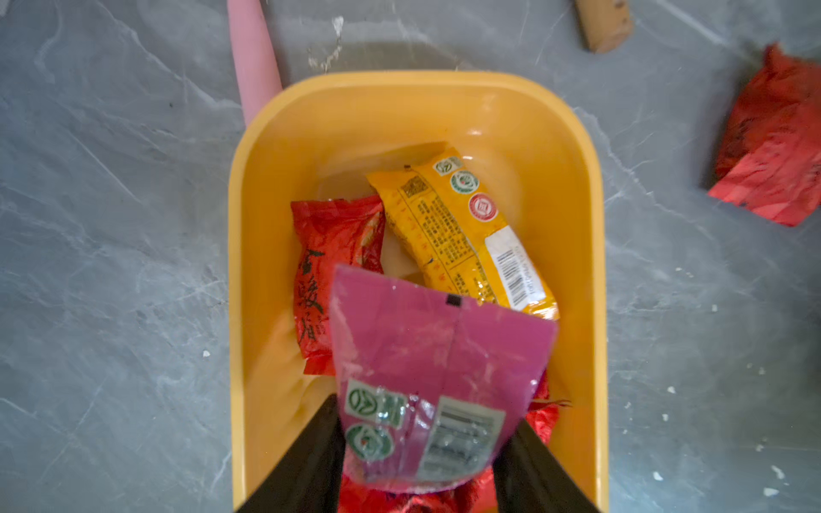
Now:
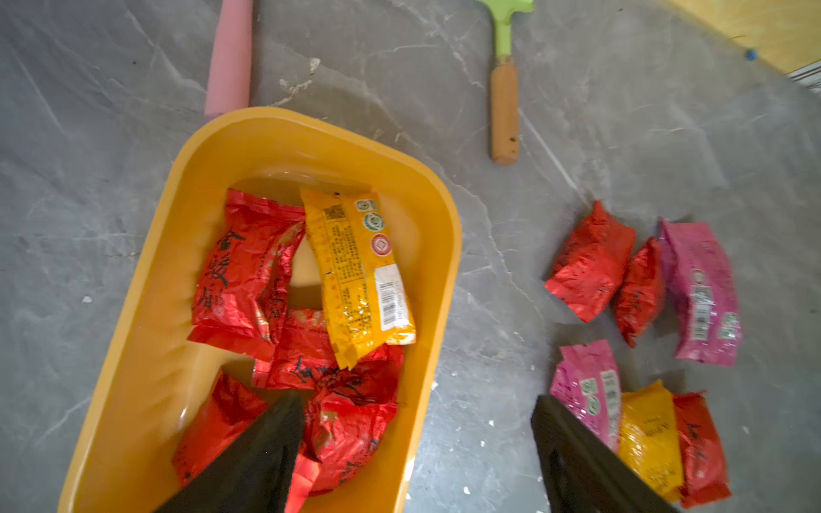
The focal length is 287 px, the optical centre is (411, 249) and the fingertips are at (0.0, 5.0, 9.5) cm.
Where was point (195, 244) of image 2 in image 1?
[278, 273]
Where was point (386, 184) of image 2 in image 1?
[463, 132]
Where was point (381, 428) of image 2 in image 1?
[545, 436]
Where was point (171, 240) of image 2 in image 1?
[253, 272]
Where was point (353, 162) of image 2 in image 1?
[420, 116]
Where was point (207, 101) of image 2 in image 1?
[245, 113]
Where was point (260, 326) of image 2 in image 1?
[371, 345]
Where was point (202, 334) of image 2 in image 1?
[316, 366]
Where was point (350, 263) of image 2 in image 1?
[453, 241]
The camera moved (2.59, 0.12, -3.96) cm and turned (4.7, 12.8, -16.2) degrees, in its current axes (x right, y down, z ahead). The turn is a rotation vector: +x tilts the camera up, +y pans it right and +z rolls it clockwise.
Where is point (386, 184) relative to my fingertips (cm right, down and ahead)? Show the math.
Same point in image 1: (463, 132)
Lens distortion: small
Corrected for the turn = (463, 132) rotated by (-4.7, -12.8, 16.2) degrees = (424, 170)
Disparity in x = 424 - 386 = 38 px
Pixels from centre = 424 - 411 = 13 px
Depth = (focal length * move right - pixels from centre * move ahead) / disparity = (287 * 2.59 - 13 * (-3.96)) / 38 = (743.33 - (-51.48)) / 38 = 794.81 / 38 = 20.9 cm
Right of the camera ~ -1.8 cm
Down from the camera ~ -4.4 cm
Offset = (right, down, depth) - fingertips = (-1.8, -4.4, 20.9) - (0.0, 5.0, 9.5) = (-1.8, -9.4, 11.4) cm
If I closed now, would that point be between the fingertips? no
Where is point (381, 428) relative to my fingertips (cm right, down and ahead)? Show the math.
Same point in image 1: (545, 436)
Lens distortion: small
Corrected for the turn = (545, 436) rotated by (-4.7, -12.8, 16.2) degrees = (420, 481)
Disparity in y = 481 - 428 = 53 px
Pixels from centre = 481 - 249 = 232 px
Depth = (focal length * move down - pixels from centre * move ahead) / disparity = (287 * 0.12 - 232 * (-3.96)) / 53 = (34.44 - (-918.72)) / 53 = 953.16 / 53 = 18.0 cm
Right of the camera ~ -1.9 cm
Down from the camera ~ 10.6 cm
Offset = (right, down, depth) - fingertips = (-1.9, 10.6, 18.0) - (0.0, 5.0, 9.5) = (-1.9, 5.6, 8.5) cm
If I closed now, would that point be between the fingertips? no
